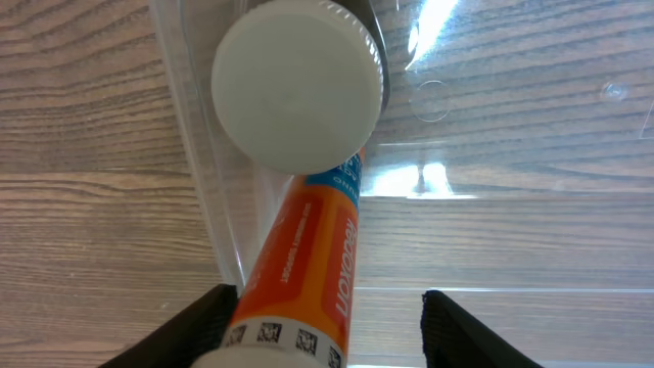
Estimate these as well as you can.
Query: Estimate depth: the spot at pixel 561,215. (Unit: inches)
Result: 7.5 inches.
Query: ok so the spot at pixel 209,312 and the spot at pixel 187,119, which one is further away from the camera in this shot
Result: The spot at pixel 187,119.
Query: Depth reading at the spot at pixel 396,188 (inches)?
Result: 7.5 inches.
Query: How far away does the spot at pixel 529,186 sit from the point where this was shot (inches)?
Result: 7.2 inches.
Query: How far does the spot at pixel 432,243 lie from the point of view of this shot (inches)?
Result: 8.1 inches.
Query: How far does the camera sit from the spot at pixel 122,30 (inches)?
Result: 6.4 inches.
